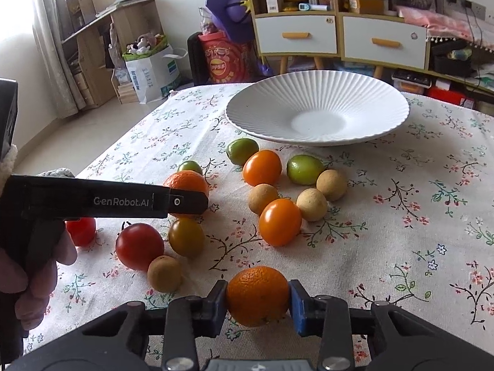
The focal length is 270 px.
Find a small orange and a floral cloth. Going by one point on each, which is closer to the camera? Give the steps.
Small orange: pixel (257, 295), depth ≈ 12.1 cm
Floral cloth: pixel (438, 232), depth ≈ 18.1 cm
Depths: 12.1 < 18.1
Answer: small orange
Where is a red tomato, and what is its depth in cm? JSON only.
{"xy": [139, 245], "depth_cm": 18.6}
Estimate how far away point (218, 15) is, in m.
0.965
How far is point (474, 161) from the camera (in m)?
0.228
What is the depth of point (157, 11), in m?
1.238
